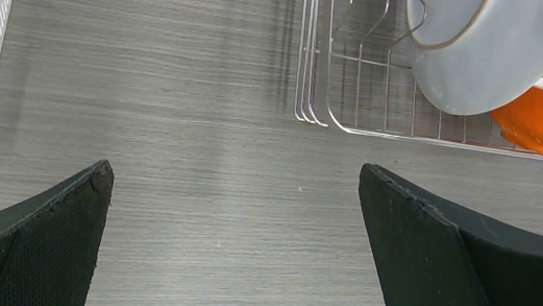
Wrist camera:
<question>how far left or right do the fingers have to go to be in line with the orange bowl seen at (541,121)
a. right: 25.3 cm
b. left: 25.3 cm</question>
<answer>a</answer>
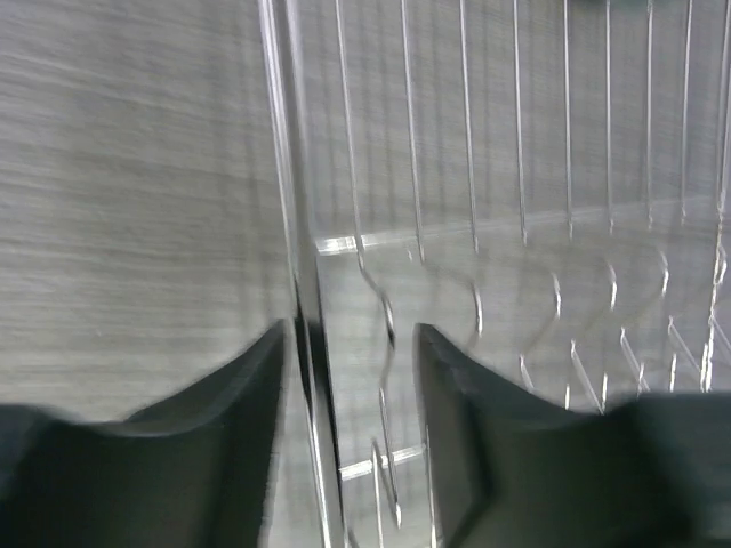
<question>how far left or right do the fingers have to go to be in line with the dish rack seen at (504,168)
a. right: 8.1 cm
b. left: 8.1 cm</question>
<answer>a</answer>
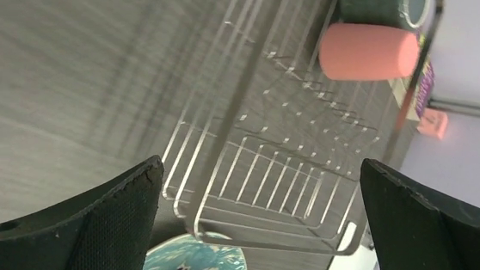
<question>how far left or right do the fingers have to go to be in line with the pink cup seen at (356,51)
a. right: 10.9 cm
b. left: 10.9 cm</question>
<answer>a</answer>
